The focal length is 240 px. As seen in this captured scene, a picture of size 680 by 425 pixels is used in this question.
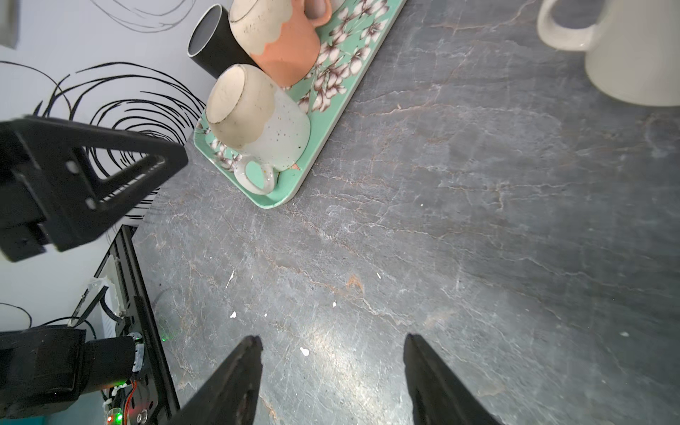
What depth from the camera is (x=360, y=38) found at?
0.302 metres

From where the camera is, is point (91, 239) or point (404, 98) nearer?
point (91, 239)

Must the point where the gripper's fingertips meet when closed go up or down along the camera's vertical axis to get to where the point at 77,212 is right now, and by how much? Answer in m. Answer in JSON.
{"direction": "up", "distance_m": 0.050}

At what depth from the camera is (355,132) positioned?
0.900 feet

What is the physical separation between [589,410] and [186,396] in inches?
15.46

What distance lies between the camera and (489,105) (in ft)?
0.674

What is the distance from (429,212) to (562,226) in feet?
0.283

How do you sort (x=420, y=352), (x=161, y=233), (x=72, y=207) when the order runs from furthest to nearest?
(x=161, y=233), (x=72, y=207), (x=420, y=352)

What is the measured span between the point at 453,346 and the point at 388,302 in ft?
0.181

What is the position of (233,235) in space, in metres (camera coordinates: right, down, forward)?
(-0.142, 0.033, 0.340)

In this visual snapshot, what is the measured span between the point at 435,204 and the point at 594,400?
141mm

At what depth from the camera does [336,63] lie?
0.313 m

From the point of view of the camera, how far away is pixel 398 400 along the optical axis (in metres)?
0.184

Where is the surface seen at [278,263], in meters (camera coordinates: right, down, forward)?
(-0.065, 0.059, 0.283)

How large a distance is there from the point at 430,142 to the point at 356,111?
0.325 feet

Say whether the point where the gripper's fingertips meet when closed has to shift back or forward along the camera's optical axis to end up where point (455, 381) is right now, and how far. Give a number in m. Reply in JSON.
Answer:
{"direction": "back", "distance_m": 0.027}

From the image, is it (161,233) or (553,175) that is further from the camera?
(161,233)

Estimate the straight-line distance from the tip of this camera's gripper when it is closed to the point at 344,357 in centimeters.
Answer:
14.1

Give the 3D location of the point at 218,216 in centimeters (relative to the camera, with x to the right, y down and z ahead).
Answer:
(-17.8, 0.8, 37.0)

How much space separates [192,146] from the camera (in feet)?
1.570

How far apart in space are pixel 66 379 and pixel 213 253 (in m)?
0.207

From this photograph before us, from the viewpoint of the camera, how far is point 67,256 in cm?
51.8

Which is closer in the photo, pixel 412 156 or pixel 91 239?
pixel 91 239

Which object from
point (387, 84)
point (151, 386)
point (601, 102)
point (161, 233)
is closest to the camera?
point (601, 102)

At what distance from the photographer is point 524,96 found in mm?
194

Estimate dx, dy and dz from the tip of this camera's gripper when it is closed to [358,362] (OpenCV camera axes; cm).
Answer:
(2.4, 7.3, 11.2)

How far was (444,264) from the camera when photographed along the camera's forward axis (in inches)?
7.56
